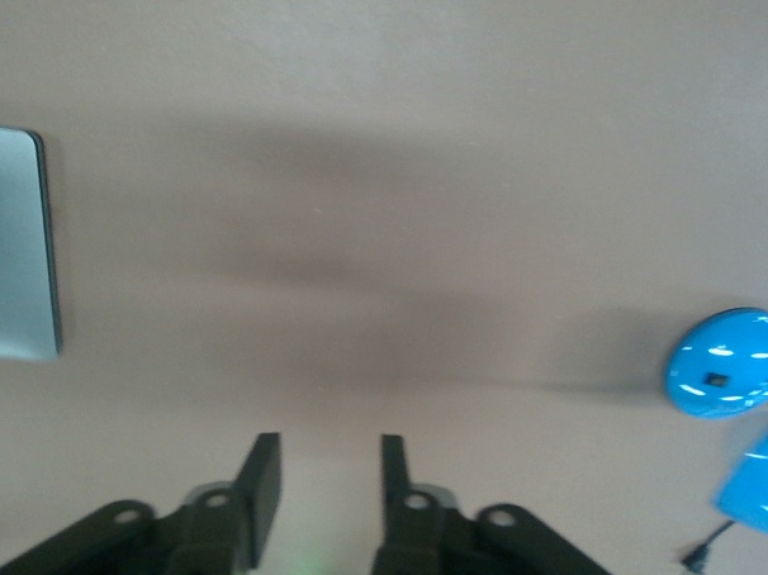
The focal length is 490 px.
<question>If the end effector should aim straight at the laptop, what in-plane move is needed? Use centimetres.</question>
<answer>left by 29.5 centimetres; up by 6.5 centimetres</answer>
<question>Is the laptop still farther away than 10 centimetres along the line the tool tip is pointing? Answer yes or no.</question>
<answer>yes</answer>
